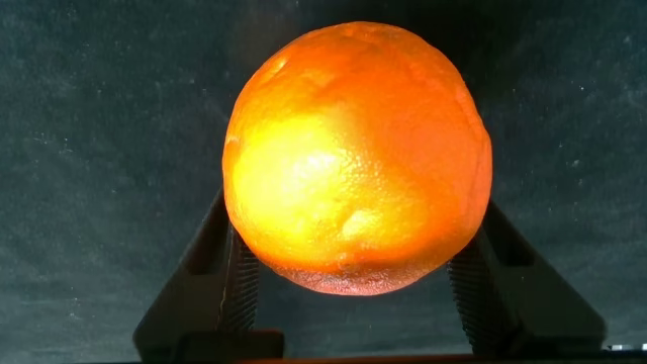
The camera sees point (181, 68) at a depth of 106 mm.
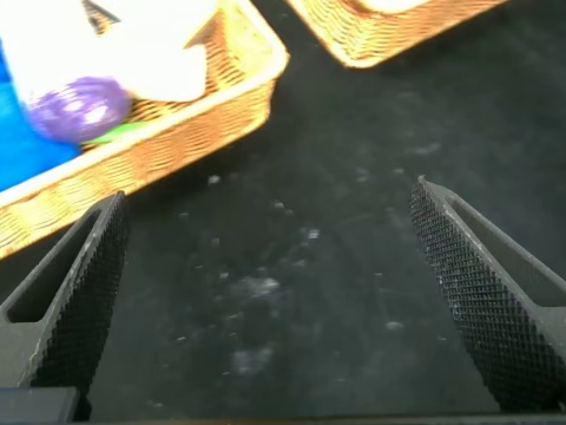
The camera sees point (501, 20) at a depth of 451 mm.
